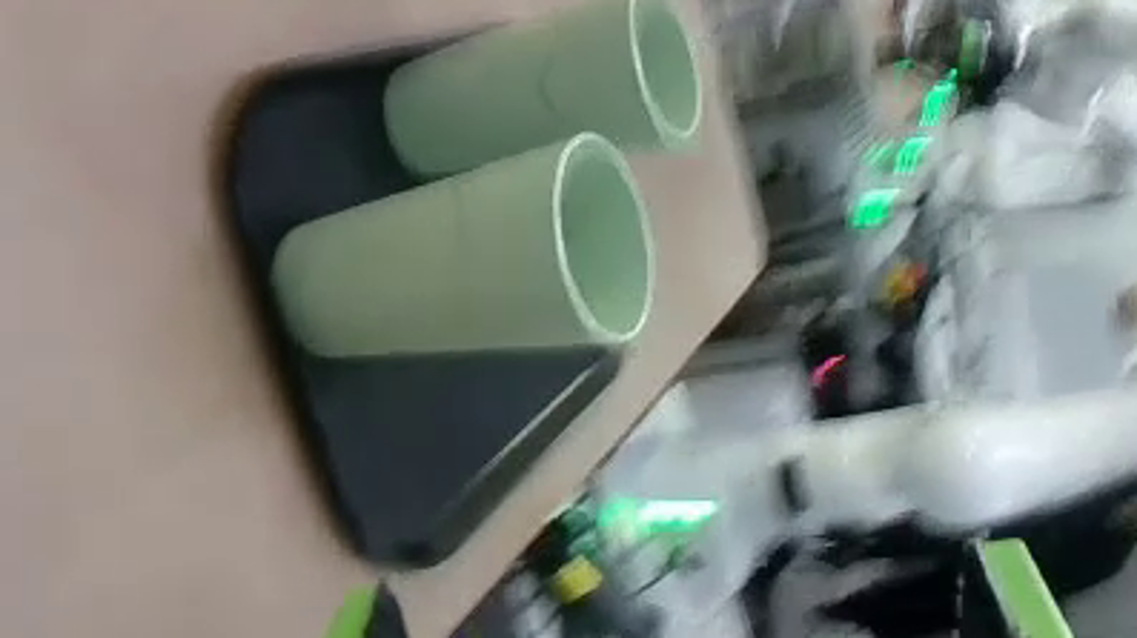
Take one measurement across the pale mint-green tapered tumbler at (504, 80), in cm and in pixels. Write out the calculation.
True size ≈ 16.9 cm
Endpoints: (388, 93), (695, 59)
Apparent size = √((695 − 388)² + (93 − 59)²) = 309 px
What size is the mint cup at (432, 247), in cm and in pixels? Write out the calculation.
True size ≈ 17.3 cm
Endpoints: (277, 255), (652, 237)
Apparent size = √((652 − 277)² + (255 − 237)²) = 375 px
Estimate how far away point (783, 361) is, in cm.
250.9
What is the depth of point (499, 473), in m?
0.582
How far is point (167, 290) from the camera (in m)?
0.392
